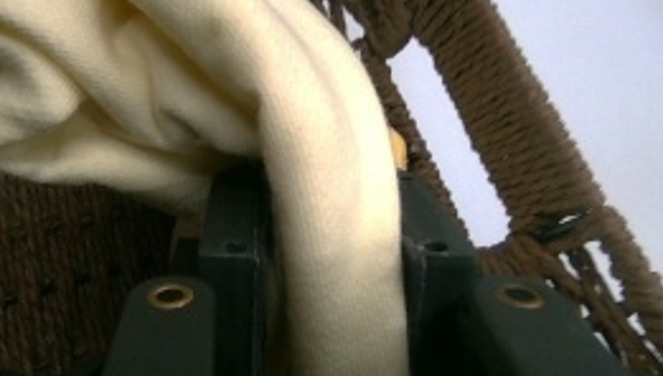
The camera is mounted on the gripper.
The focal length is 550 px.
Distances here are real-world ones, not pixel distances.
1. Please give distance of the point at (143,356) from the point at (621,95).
Just about 0.419m.
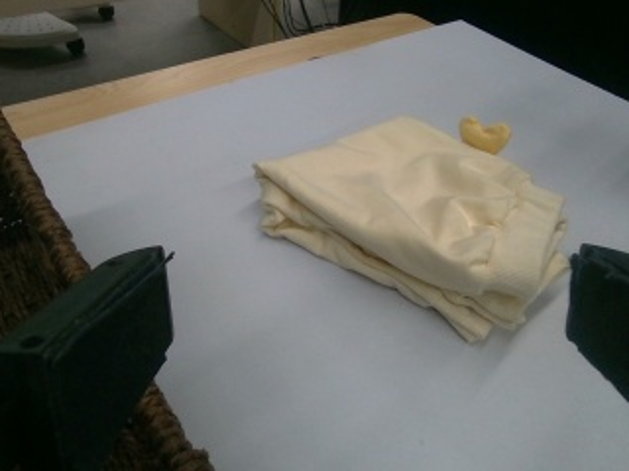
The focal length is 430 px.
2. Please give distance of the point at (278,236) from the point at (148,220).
Just about 0.094m.
